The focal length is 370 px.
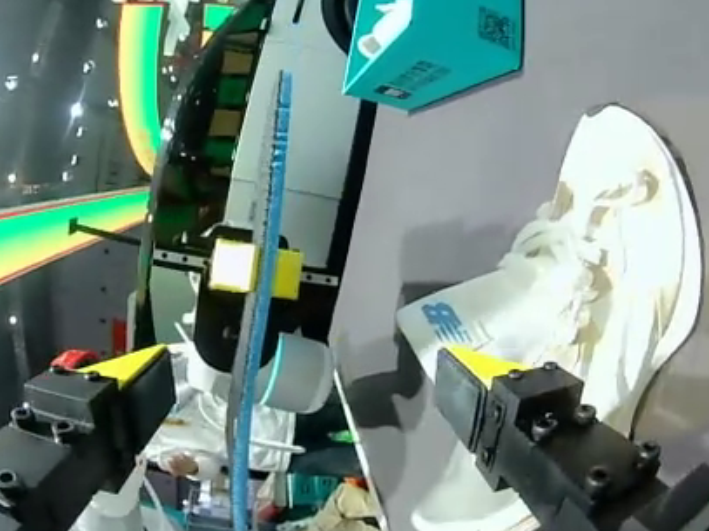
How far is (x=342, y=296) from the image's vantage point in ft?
3.246

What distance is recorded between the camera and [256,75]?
7.636ft

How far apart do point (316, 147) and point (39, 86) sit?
203.40 inches

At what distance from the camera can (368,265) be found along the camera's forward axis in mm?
806

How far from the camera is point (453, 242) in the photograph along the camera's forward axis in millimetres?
464

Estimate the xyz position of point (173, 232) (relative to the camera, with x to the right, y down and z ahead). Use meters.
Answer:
(-1.367, -0.231, 2.557)

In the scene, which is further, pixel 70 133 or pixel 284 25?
pixel 70 133

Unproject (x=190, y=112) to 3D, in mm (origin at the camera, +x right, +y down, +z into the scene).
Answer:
(-1184, -1111, 2340)

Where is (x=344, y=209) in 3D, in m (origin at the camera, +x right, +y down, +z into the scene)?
(-0.076, -0.412, 2.710)

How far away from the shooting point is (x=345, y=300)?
951 millimetres

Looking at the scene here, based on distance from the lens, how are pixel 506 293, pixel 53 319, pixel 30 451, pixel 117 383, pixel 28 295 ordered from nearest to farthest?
pixel 30 451 < pixel 117 383 < pixel 506 293 < pixel 28 295 < pixel 53 319

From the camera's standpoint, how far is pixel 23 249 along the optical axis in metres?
4.206

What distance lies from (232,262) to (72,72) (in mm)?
6973

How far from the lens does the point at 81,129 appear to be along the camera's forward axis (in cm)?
487.0

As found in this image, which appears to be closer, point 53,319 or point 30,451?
point 30,451

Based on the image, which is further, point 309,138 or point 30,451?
point 309,138

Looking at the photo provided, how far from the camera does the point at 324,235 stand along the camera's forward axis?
107.21 inches

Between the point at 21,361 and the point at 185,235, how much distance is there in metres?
5.564

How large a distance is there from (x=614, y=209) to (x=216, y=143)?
2.690 m

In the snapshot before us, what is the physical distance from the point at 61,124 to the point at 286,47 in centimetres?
499.7

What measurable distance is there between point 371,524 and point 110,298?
6.068 metres

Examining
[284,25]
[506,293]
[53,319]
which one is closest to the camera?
[506,293]

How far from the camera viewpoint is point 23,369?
461.7 cm
